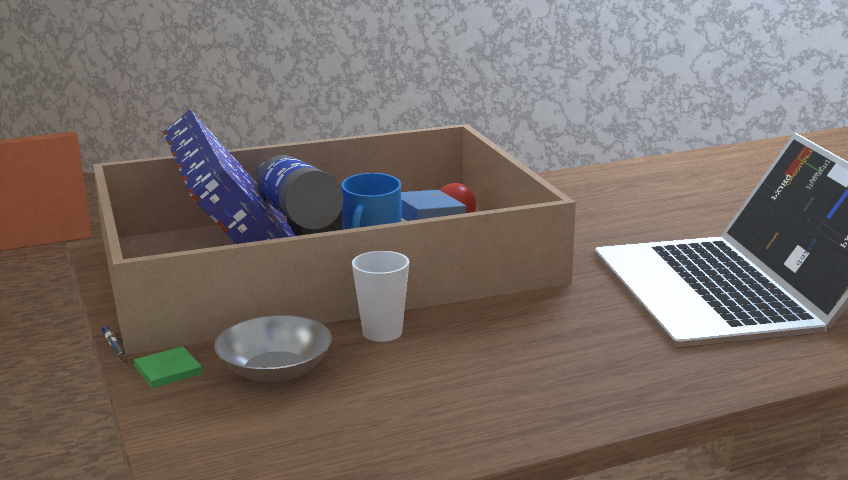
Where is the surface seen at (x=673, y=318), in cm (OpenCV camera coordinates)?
(31.4, 9.9, 136.0)

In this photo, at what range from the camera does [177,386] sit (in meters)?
1.238

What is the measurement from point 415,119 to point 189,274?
2788 millimetres

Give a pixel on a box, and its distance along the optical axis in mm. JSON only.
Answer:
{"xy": [222, 184], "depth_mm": 1350}

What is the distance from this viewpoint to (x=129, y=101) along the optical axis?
14.983 ft

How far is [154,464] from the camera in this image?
109.3 centimetres

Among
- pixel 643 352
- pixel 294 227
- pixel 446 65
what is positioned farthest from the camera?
pixel 446 65

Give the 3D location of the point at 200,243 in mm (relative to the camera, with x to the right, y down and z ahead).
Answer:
(-337, 5, 1629)

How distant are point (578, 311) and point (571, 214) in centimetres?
13.4

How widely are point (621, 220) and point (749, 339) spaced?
42.2 cm

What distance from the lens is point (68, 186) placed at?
157.02 inches

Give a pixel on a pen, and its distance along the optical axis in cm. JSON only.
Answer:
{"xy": [114, 343], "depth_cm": 131.7}

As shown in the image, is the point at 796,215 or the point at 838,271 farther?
the point at 796,215

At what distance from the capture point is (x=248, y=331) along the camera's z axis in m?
1.307

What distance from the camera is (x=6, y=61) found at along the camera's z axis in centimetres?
477.4

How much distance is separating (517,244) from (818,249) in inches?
15.47

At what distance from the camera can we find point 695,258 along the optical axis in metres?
1.534

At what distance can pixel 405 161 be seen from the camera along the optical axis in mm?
1768

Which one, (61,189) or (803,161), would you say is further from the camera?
(61,189)
